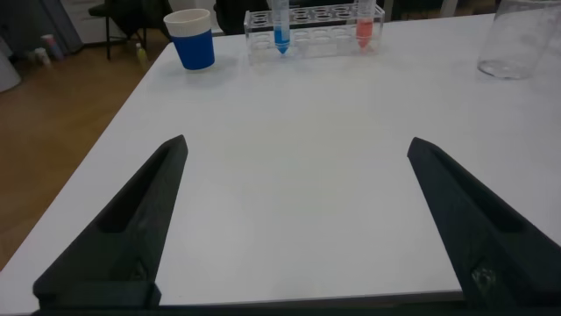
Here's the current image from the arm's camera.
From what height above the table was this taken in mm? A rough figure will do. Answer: ~226 mm.
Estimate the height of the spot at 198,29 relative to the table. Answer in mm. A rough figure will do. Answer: ~74 mm.
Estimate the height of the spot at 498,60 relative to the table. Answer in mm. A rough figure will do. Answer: ~28 mm.
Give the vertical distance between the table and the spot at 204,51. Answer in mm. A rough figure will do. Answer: ~35 mm.
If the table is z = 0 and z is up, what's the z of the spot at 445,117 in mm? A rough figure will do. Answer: ~0 mm.
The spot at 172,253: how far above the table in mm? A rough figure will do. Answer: ~0 mm.
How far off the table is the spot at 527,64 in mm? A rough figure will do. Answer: ~27 mm.
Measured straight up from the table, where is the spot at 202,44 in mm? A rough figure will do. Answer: ~48 mm.
